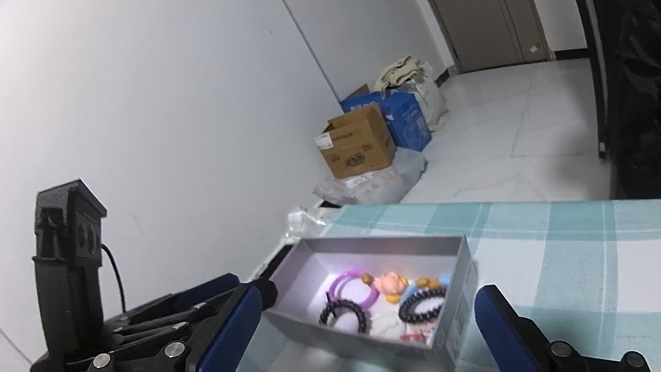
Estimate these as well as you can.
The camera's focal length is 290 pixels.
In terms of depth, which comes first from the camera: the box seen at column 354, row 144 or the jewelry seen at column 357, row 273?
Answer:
the jewelry
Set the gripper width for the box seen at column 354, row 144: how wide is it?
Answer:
289 mm
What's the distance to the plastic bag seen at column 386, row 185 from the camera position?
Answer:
1117 mm
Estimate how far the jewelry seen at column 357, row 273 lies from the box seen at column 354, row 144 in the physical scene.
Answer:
895 mm
